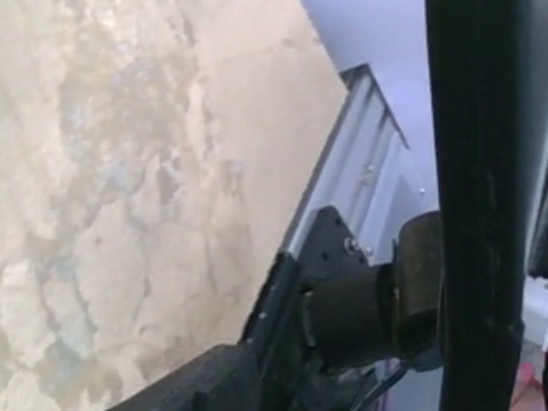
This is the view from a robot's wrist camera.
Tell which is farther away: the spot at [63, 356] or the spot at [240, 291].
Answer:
The spot at [240, 291].
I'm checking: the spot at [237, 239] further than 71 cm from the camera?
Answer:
No.
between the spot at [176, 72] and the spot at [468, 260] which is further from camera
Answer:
The spot at [176, 72].
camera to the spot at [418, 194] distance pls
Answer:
~76.3 cm.
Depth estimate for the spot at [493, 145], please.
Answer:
~10.9 cm.
